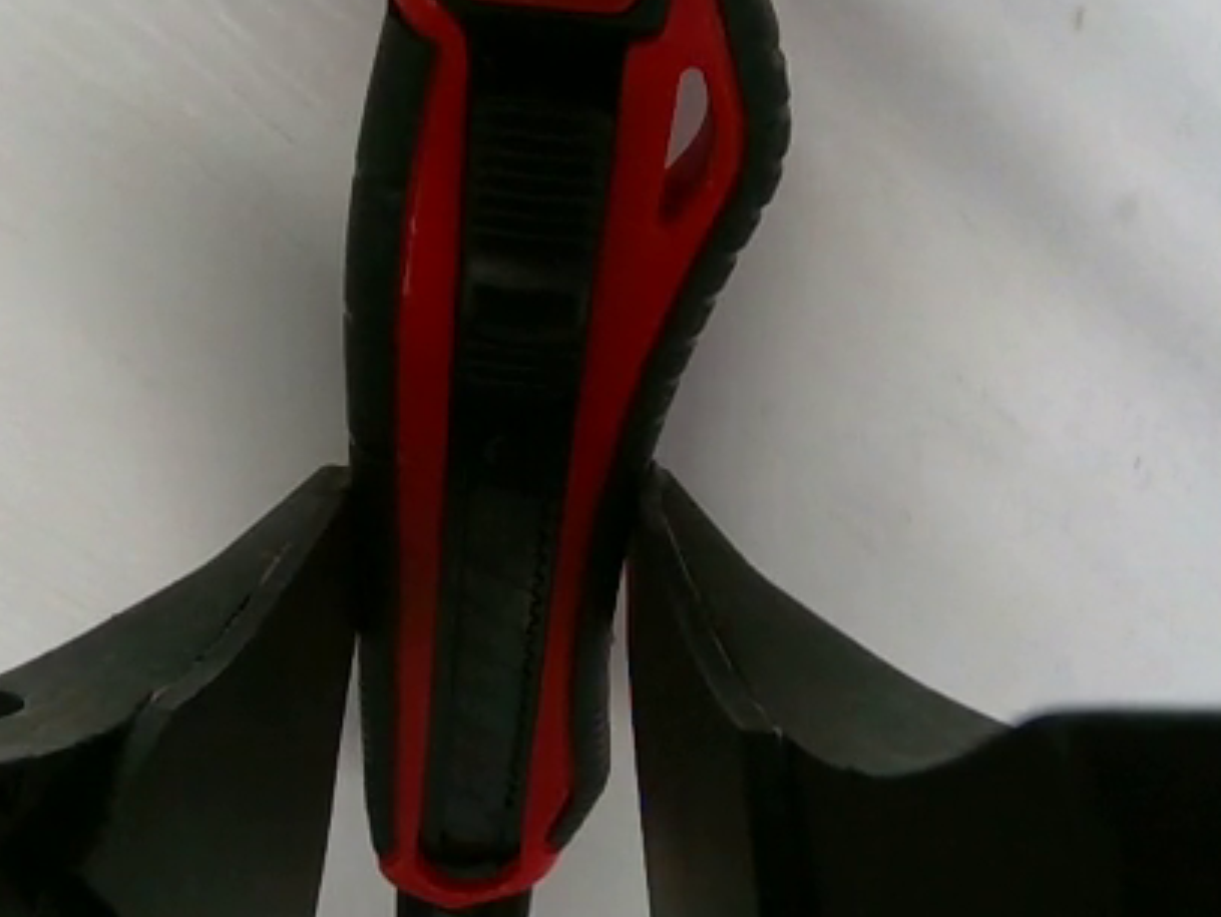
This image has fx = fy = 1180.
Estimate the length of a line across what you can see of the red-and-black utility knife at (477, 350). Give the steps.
Actual size ~ 3.5 cm
Edge pixels: (346, 323), (673, 392)
Apparent size = sqrt((673 - 346)**2 + (392 - 323)**2) = 334 px
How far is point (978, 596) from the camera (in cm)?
16.6
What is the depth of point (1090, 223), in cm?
13.8
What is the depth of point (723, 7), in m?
0.105
